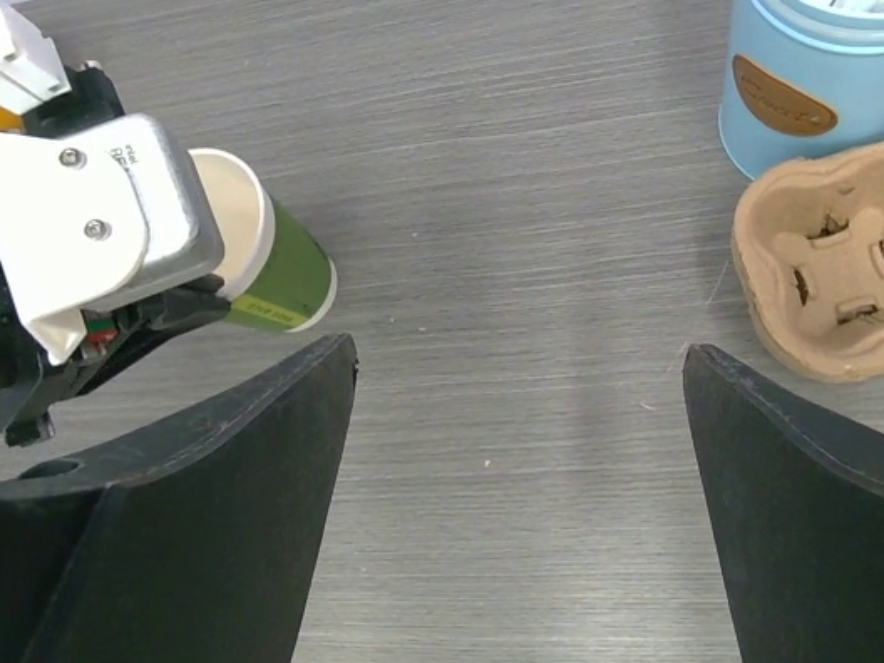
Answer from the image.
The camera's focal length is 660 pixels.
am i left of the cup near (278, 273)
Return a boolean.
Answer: False
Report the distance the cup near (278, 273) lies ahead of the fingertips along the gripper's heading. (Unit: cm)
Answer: Still 14.6 cm.
